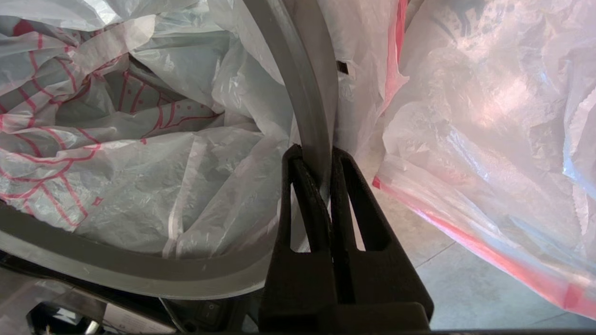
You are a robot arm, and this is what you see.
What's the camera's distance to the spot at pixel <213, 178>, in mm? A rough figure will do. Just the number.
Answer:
213
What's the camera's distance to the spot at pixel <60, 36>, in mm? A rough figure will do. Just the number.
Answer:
207
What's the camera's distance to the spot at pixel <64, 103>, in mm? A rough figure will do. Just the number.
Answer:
220
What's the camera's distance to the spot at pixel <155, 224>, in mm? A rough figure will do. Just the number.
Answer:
212
